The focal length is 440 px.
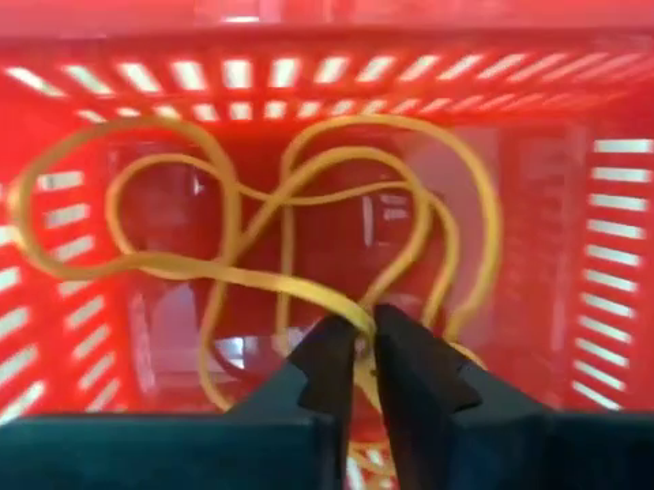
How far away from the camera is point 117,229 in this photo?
10.6cm

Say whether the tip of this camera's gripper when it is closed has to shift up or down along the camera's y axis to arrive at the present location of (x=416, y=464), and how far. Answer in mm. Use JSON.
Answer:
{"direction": "down", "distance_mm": 17}

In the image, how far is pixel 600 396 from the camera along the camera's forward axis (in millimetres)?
126

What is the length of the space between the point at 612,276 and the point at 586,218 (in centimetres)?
1.7

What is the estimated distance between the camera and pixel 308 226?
11.4 cm

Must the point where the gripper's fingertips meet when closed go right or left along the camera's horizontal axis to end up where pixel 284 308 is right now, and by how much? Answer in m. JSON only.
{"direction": "left", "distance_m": 0.021}

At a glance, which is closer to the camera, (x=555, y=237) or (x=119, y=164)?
(x=119, y=164)

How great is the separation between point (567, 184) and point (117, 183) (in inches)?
4.58

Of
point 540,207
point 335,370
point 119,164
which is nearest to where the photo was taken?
point 335,370

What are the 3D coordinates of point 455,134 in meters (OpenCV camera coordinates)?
(0.032, -0.028, 0.112)

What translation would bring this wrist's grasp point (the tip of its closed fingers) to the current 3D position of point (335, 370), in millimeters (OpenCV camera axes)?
(-9, 0, -40)

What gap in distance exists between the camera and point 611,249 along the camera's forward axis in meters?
0.118

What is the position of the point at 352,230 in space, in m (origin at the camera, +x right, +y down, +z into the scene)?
(0.007, -0.004, 0.116)

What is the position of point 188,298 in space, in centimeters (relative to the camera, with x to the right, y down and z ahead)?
(-3.6, 1.4, 11.4)

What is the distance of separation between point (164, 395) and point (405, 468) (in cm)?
7.3

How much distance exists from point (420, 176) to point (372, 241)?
0.021m

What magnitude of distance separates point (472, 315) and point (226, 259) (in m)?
0.069

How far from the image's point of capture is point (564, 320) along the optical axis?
0.431 feet

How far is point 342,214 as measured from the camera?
0.115m

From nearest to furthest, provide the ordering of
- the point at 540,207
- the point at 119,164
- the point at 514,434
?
the point at 514,434, the point at 119,164, the point at 540,207

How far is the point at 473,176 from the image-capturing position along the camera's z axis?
11.6cm

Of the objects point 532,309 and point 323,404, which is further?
point 532,309

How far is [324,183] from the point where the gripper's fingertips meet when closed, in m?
0.037

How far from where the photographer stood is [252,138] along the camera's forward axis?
10.6 cm

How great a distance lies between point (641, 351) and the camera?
0.370 feet

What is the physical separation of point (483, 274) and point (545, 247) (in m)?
0.021
